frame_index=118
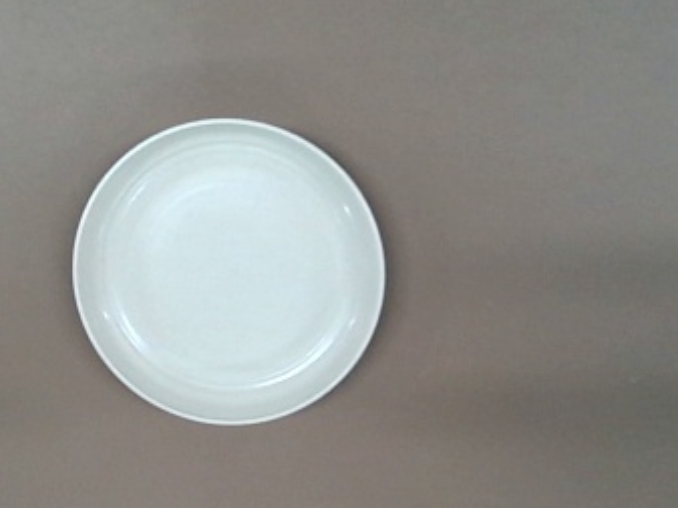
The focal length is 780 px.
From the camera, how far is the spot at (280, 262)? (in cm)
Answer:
Roughly 51.2 centimeters.
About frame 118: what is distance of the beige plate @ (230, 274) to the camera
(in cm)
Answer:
Roughly 51.3 centimeters.
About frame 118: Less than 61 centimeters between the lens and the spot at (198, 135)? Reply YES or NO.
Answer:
YES.
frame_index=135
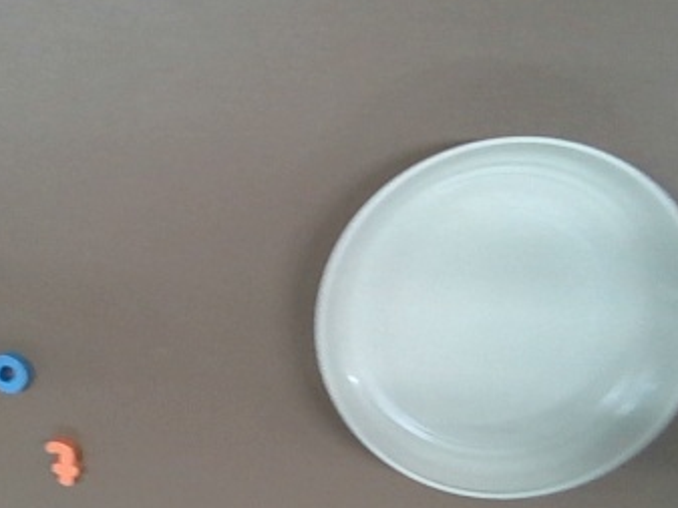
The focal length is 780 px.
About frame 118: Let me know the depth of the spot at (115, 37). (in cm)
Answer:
Roughly 48.8 centimeters.
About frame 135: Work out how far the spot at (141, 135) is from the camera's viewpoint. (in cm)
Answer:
Roughly 42.9 centimeters.
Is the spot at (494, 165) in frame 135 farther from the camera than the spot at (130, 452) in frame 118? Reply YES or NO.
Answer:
NO.
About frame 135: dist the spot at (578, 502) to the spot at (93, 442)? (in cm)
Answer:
Roughly 29.7 centimeters.
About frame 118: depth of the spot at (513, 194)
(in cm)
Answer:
Roughly 51.3 centimeters.
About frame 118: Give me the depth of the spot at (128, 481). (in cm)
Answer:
Roughly 54.2 centimeters.
